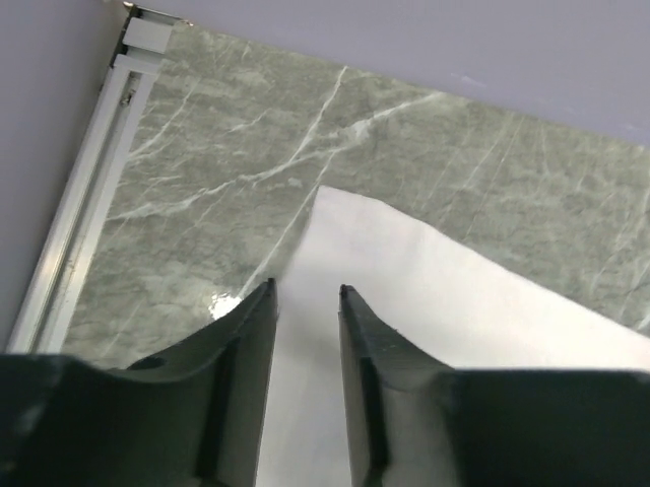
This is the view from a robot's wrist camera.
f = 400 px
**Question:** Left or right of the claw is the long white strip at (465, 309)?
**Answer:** right

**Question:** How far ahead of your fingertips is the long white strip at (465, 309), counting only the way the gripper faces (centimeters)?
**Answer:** 4.3 centimetres

